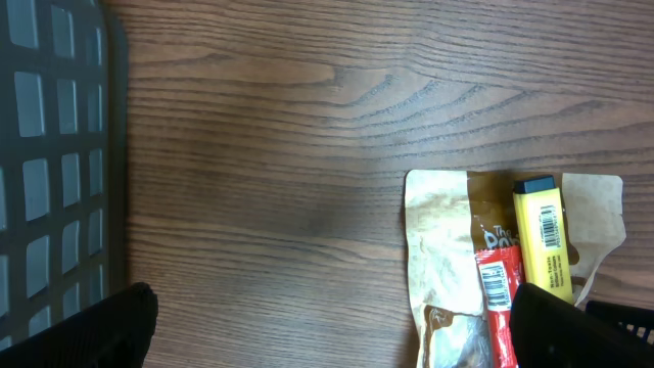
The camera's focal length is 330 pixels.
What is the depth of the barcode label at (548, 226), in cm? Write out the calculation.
Actual span ≈ 2.7 cm
Endpoints: (546, 207), (552, 248)
Span in pixels = √((552 − 546)² + (248 − 207)²) = 41 px
Depth = focal length × actual span / span in pixels = 330 × 2.7 / 41 = 21.7 cm
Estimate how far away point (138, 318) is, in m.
0.086
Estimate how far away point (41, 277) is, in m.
0.154
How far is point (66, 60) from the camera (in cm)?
15.8
